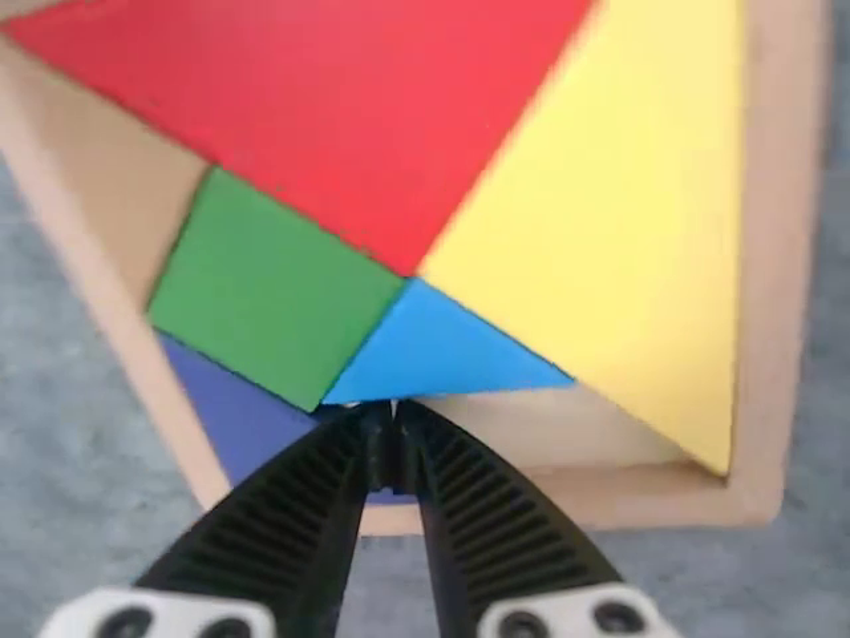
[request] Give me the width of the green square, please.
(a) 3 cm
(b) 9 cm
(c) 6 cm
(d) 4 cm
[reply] (d) 4 cm
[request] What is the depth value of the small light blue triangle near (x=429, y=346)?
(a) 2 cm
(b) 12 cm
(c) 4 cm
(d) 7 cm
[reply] (b) 12 cm
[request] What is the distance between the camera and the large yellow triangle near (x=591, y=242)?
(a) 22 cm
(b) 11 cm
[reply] (b) 11 cm
